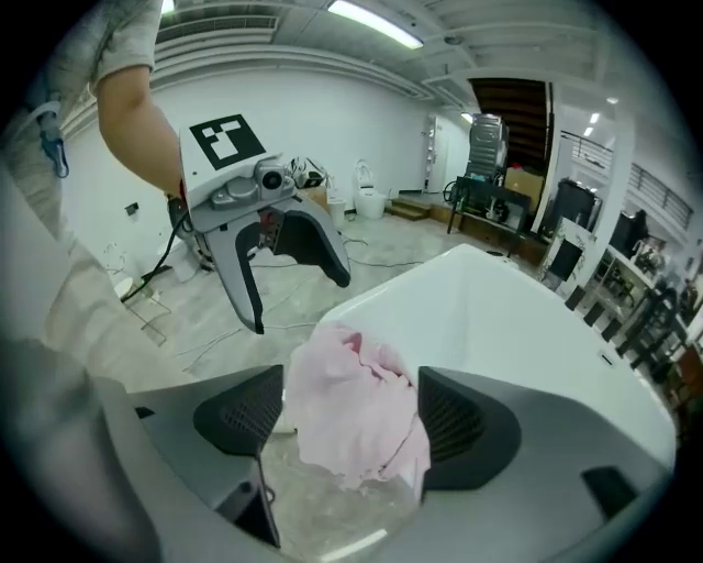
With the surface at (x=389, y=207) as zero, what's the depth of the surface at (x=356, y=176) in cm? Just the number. -44
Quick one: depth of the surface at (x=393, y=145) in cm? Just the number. 260
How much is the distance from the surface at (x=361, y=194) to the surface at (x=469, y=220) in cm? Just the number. 189
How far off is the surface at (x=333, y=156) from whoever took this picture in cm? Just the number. 219
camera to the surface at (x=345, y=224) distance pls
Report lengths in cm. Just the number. 247
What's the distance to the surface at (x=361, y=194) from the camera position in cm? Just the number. 258
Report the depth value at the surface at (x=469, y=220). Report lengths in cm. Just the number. 230
